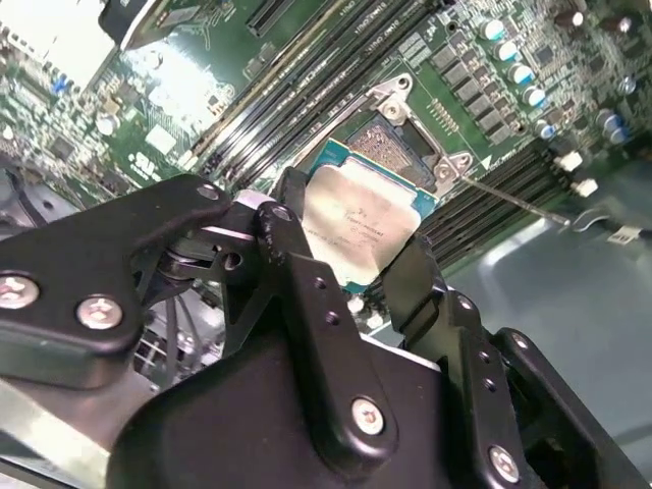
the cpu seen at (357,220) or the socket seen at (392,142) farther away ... socket
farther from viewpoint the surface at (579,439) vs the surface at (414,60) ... surface at (414,60)
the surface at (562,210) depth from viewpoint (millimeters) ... 239
